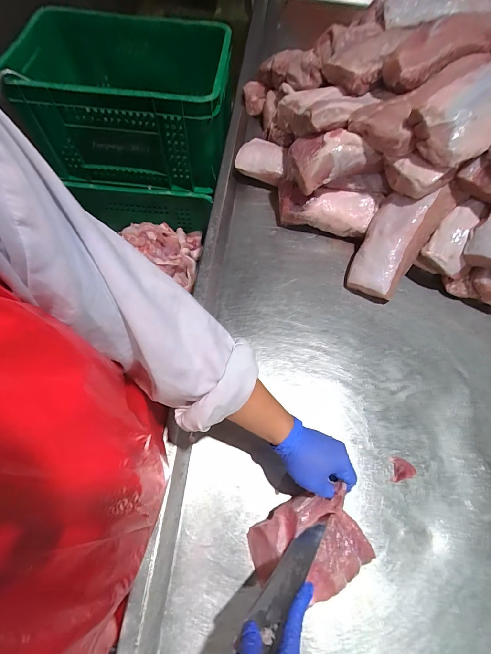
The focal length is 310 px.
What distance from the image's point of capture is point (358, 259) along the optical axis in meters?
0.692

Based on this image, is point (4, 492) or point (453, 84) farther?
point (453, 84)

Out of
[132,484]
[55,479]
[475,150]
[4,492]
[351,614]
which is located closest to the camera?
[4,492]

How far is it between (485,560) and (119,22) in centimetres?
144.7

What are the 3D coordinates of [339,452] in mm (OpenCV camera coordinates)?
(131, 174, 435)

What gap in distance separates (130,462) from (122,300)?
0.510ft

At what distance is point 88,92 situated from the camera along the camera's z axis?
2.267ft

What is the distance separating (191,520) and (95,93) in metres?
0.877

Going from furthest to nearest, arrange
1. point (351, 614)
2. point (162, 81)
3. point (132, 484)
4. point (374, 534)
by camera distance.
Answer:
point (162, 81) > point (374, 534) > point (351, 614) > point (132, 484)

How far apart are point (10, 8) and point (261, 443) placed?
1353 mm

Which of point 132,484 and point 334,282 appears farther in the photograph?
point 334,282

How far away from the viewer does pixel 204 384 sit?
364 mm

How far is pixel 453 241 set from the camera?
0.653m

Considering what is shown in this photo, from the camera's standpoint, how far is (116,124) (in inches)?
30.19

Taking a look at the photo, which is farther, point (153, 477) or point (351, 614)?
point (351, 614)

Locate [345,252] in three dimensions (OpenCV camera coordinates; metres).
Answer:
(0.247, -0.185, 0.777)

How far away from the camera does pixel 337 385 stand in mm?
600

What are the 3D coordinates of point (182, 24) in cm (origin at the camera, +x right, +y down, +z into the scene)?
(-15.2, -73.0, 75.4)

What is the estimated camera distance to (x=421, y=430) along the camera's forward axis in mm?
571

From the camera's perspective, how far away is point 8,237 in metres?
0.186

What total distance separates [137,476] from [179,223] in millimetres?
848

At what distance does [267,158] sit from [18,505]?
0.829 m

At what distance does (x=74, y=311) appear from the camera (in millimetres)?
244
